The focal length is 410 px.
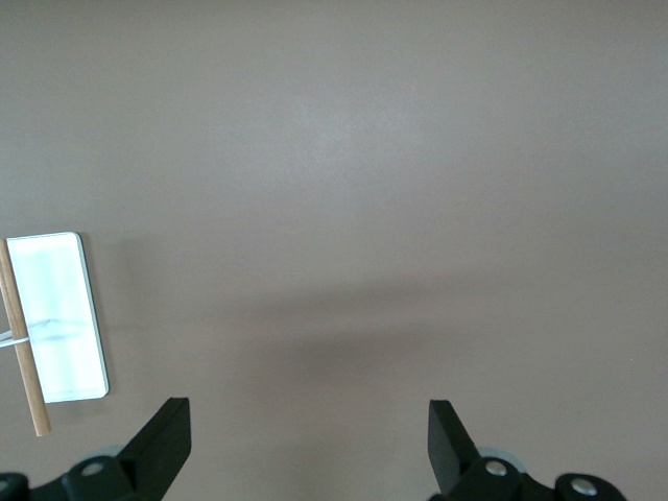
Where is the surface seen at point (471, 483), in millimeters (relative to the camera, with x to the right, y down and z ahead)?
(33, 56, 99)

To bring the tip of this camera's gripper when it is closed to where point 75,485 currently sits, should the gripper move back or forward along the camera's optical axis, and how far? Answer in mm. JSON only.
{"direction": "back", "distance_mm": 67}

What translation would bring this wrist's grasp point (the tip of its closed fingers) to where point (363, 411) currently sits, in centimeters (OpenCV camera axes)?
(4.8, 16.3, 41.6)

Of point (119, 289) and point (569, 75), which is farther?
point (119, 289)

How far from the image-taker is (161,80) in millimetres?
524

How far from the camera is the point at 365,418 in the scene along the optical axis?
582mm

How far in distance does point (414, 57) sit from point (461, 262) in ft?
0.895

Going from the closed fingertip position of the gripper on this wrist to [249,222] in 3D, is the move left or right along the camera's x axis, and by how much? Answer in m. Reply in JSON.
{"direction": "left", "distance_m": 0.107}

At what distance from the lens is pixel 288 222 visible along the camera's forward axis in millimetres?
546

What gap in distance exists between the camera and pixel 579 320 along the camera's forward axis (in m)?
0.555

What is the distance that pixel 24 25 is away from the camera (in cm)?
51.9

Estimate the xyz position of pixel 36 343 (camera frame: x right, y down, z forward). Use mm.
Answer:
(-430, 127, 573)

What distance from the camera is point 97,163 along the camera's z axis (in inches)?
21.28

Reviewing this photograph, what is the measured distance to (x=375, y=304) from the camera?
21.99 inches

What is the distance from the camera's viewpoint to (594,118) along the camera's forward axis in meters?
0.518

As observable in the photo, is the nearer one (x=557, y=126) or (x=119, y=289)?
(x=557, y=126)

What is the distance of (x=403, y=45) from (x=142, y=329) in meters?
0.521

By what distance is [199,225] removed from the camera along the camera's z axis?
0.549 meters

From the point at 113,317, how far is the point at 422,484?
0.510m

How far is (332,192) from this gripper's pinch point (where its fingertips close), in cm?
40.2

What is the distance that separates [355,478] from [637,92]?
0.651 m

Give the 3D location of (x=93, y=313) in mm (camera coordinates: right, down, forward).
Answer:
(-344, 83, 567)

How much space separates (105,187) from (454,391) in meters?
0.560

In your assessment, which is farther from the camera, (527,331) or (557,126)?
(527,331)

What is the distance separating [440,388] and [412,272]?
17.3cm
